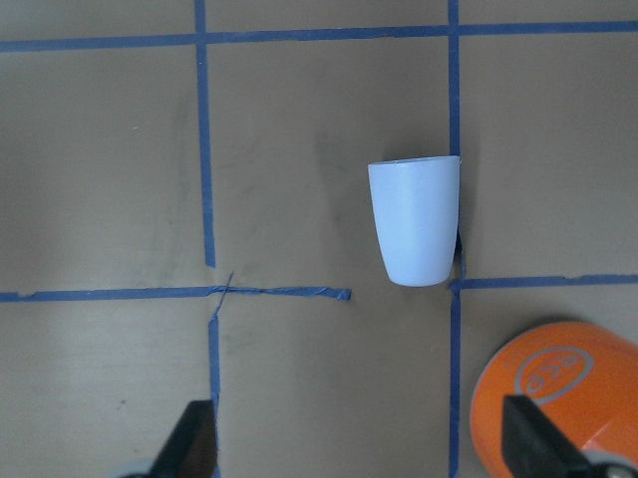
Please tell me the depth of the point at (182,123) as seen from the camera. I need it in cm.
43.8 centimeters
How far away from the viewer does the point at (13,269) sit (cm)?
45.0 centimeters
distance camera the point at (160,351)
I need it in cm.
45.8 centimeters
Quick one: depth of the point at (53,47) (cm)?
43.2 centimeters
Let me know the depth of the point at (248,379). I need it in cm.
46.0 centimeters
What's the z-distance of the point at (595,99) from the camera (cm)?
43.5 centimeters
